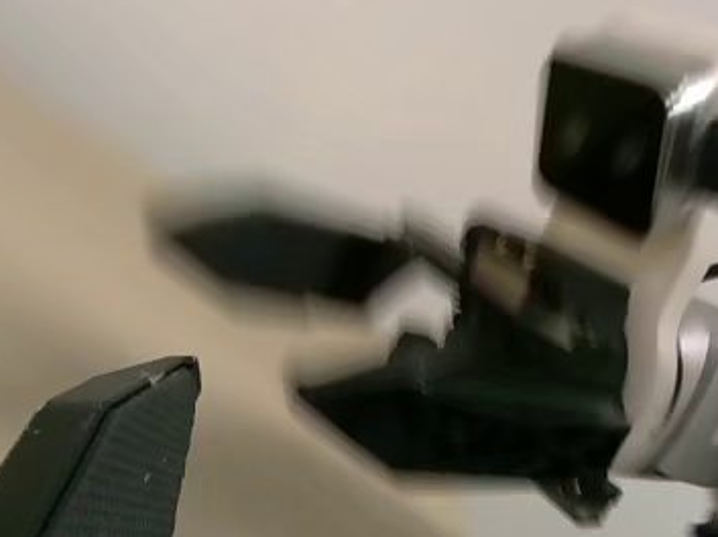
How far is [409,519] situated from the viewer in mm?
418

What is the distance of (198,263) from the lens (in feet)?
0.67

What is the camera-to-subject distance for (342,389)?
165mm

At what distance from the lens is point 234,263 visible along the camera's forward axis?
206 millimetres

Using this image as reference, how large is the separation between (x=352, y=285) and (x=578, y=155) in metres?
0.07

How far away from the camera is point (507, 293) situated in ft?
0.65

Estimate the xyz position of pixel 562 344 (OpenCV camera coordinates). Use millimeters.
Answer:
(48, 18, 186)

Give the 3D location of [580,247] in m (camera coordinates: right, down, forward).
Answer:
(0.055, -0.005, 0.197)

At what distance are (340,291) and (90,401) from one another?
0.14 meters

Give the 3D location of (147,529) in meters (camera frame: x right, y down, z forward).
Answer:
(-0.023, 0.028, 0.084)

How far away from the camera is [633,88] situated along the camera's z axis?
0.17 m

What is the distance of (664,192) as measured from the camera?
0.18 m

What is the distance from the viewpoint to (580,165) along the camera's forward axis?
0.627ft

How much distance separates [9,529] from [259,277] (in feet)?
0.47

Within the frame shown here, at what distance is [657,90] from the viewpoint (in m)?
0.17

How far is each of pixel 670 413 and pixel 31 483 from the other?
173 mm
